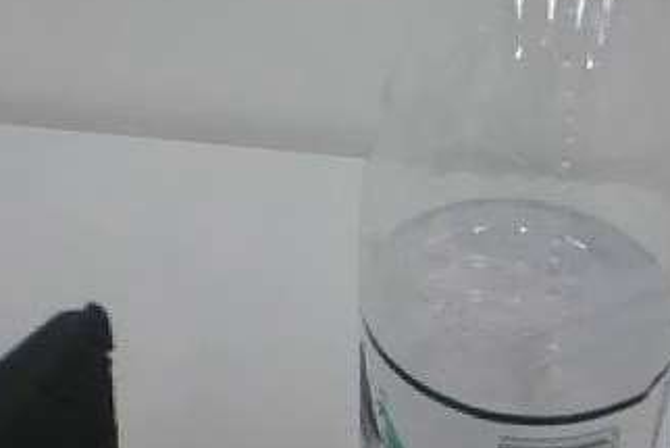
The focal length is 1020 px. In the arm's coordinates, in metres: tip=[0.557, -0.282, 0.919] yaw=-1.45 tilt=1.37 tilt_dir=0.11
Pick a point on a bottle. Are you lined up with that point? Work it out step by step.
Bottle: at (531, 180)
Where the gripper would land if lowered straight down: below the image
Error right in the image: about 0.025 m
Error up in the image: about 0.044 m
Image right, in the arm's axes = (cos(yaw), sin(yaw)) = (cos(-1.45), sin(-1.45)) = (0.121, -0.993)
Image up, in the arm's axes = (-sin(yaw), cos(yaw)) = (0.993, 0.121)
Move = error right * image right + error up * image up = 0.025 * (0.121, -0.993) + 0.044 * (0.993, 0.121) = (0.047, -0.020) m
Target = tip + move = (0.557, -0.282) + (0.047, -0.020) = (0.604, -0.302) m
Distance to move = sqrt(0.047^2 + (-0.020)^2) = 0.051 m
Lined up (within 0.02 m)? 0.051 >= 0.02, so no
